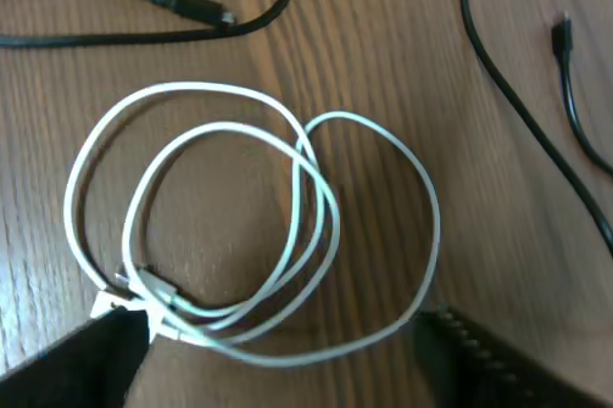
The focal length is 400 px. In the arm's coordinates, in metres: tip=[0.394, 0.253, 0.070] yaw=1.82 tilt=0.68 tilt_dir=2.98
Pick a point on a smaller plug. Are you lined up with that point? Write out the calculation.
Smaller plug: pixel (562, 29)
Going straight down, the gripper lands at: (225, 294)
Gap right in the image ~ 0.205 m
Gap up in the image ~ 0.158 m
Image right, in the arm's axes = (cos(yaw), sin(yaw)) = (cos(1.82), sin(1.82)) = (-0.247, 0.969)
Image up, in the arm's axes = (-sin(yaw), cos(yaw)) = (-0.969, -0.247)
Move = gap right * image right + gap up * image up = 0.205 * (-0.247, 0.969) + 0.158 * (-0.969, -0.247) = (-0.204, 0.160) m
Target = tip + move = (0.394, 0.253) + (-0.204, 0.160) = (0.190, 0.413) m
Length of the move = sqrt((-0.204)**2 + 0.160**2) = 0.259 m
Lined up (within 0.02 m)? 0.259 >= 0.02, so no
